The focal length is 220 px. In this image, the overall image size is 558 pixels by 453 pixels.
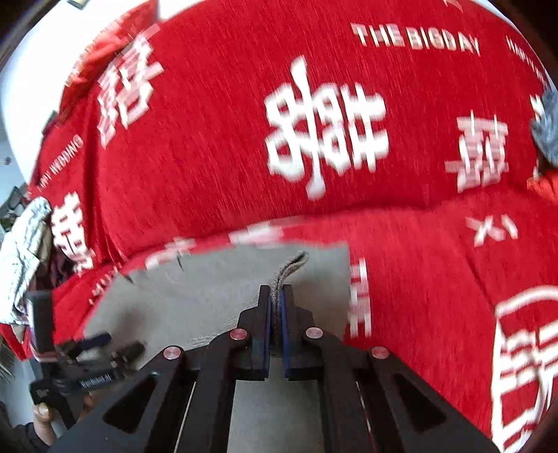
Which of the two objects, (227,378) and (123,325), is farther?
(123,325)

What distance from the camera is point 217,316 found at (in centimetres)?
22.9

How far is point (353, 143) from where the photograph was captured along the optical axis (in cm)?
27.6

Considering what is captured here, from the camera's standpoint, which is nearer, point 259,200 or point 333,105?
point 333,105

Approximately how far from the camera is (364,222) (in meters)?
0.314

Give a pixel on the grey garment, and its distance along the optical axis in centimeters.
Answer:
[209,307], 24.4 centimeters

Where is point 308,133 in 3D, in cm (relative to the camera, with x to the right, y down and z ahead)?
(5.0, -15.0, 28.0)

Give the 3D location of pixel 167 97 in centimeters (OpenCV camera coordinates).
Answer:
(-19.1, -25.3, 29.0)

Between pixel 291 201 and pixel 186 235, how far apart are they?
0.764ft

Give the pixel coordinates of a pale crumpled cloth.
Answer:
(21, 257)

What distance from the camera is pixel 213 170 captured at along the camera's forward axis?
329 millimetres

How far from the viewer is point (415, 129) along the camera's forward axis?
257 millimetres

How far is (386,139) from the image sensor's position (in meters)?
0.269

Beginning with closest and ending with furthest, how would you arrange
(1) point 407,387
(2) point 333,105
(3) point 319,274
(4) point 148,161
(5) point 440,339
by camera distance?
(1) point 407,387, (5) point 440,339, (3) point 319,274, (2) point 333,105, (4) point 148,161

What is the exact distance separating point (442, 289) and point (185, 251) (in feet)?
1.355

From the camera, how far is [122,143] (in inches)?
13.33

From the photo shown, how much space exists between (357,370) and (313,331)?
0.028 metres

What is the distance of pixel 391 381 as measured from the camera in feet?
0.185

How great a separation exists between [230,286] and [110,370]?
181 millimetres

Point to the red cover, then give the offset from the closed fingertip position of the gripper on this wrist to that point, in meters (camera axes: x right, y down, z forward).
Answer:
(216,146), offset (-0.091, -0.181, 0.181)
